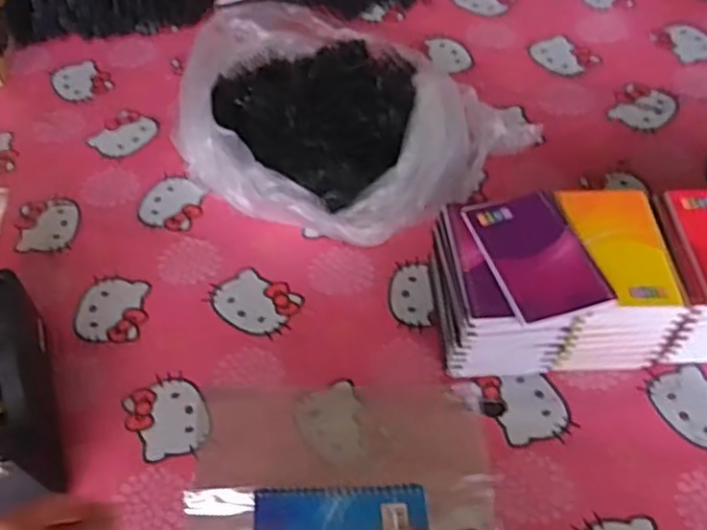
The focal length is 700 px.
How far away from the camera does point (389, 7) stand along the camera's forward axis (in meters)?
1.063

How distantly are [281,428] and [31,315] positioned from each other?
0.266 m

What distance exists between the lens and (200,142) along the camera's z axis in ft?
2.514

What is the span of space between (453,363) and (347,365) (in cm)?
10.0

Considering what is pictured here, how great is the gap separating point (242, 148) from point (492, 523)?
0.456 meters

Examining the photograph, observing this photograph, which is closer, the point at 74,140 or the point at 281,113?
the point at 281,113

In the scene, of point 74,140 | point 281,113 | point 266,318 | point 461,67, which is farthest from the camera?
point 461,67

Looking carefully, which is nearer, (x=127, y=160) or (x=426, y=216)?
(x=426, y=216)

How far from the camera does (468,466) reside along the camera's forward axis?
612 millimetres

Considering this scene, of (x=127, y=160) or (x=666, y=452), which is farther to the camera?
(x=127, y=160)

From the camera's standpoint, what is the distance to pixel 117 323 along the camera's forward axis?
70.3cm

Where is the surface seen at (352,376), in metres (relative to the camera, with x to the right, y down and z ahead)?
(-0.003, 0.107, 0.668)

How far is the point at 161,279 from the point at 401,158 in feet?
0.926

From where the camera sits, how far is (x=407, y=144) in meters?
0.749

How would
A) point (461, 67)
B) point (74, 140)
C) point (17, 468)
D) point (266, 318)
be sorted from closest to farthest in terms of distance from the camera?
point (17, 468)
point (266, 318)
point (74, 140)
point (461, 67)

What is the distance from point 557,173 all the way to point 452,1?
369 mm

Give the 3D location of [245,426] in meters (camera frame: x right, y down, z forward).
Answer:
(-0.102, 0.150, 0.634)

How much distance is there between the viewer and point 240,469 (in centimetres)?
60.7

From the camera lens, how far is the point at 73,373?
0.659 m

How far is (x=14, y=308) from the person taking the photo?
0.611 m

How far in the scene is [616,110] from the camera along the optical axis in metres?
0.923

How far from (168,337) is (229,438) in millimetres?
133

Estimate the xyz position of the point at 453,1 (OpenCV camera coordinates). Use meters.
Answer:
(0.141, -0.384, 1.070)
